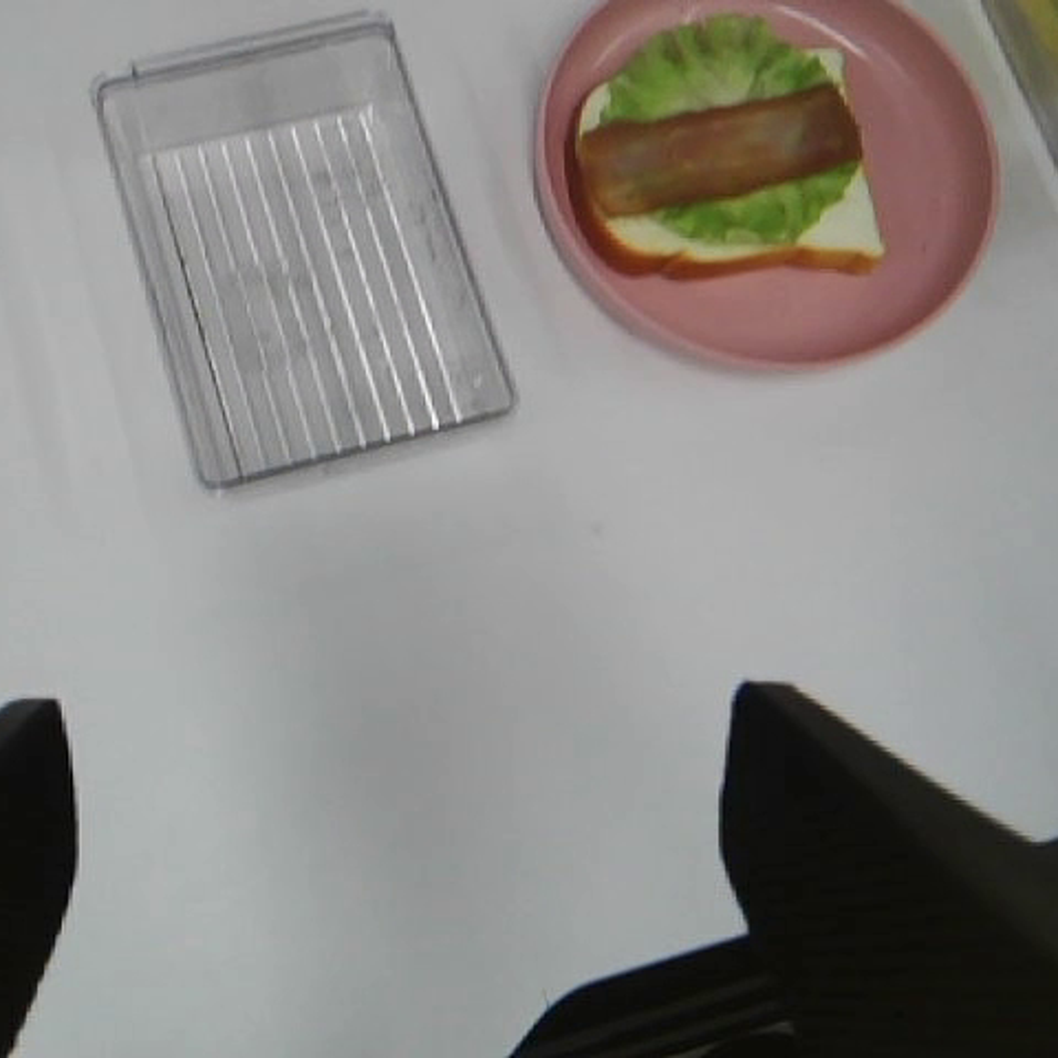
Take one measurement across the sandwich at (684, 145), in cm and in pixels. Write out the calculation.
Physical span ≈ 12.9 cm
Edge pixels: (573, 149), (861, 141)
Span in pixels = √((861 − 573)² + (149 − 141)²) = 288 px
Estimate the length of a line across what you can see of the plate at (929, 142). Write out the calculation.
Physical span ≈ 20.5 cm
Edge pixels: (536, 184), (997, 184)
Span in pixels = 997 − 536 = 461 px
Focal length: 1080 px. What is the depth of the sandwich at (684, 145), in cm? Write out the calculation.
Distance from the camera = focal length × physical span / span in pixels = 1080 × 12.9 / 288 = 48.4 cm
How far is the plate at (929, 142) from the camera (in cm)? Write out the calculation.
Distance from the camera = focal length × physical span / span in pixels = 1080 × 20.5 / 461 = 48.0 cm
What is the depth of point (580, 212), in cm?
49.2
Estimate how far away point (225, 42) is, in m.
0.519
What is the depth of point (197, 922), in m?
0.421
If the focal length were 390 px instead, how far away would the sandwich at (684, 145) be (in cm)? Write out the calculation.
Distance from the camera = focal length × physical span / span in pixels = 390 × 12.9 / 288 = 17.5 cm
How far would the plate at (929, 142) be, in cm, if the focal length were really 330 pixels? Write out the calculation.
Distance from the camera = focal length × physical span / span in pixels = 330 × 20.5 / 461 = 14.7 cm
